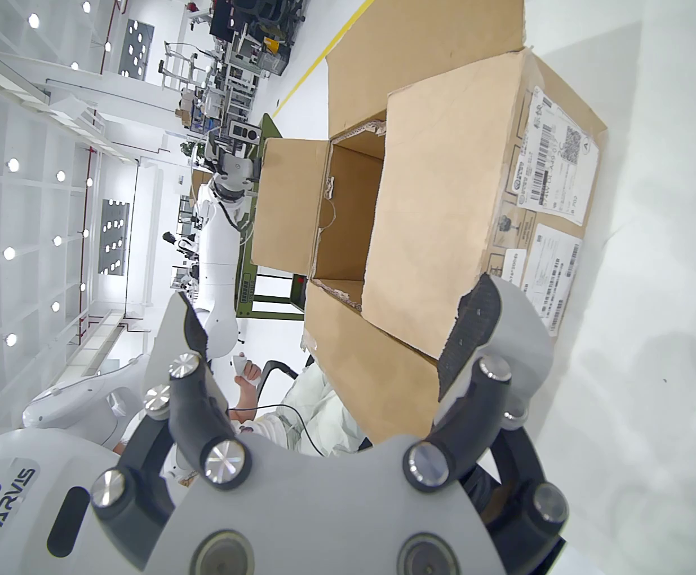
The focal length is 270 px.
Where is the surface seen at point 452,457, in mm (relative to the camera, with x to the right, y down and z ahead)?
(24, 39, 61)

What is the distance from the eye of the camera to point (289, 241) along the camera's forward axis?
1.501 ft

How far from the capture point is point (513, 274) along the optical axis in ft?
0.71

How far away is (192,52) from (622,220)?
689.3cm

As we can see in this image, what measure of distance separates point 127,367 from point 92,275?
775.8 centimetres

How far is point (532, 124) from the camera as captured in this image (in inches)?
7.22

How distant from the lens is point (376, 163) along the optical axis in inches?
18.11

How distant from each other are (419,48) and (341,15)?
301.1cm

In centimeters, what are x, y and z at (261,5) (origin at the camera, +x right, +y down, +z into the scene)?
(-107.0, -350.4, 295.3)

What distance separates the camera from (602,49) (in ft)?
0.78

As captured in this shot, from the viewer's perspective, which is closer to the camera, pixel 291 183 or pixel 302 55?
pixel 291 183

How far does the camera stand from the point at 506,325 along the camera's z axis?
0.264 ft

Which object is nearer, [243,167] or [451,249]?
[451,249]

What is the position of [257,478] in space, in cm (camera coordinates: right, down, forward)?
(-2.0, 4.1, 5.6)

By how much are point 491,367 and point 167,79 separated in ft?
24.24

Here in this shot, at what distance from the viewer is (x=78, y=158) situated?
531.0 cm

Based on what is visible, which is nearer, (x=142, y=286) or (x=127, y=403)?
(x=127, y=403)

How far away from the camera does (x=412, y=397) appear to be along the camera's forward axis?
24.2 centimetres

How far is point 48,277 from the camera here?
490.6 centimetres

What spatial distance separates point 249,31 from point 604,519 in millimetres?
5098

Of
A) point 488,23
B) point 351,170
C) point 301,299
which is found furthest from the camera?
point 301,299

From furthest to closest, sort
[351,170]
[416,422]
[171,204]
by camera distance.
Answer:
[171,204]
[351,170]
[416,422]

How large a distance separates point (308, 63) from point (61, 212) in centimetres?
607.8
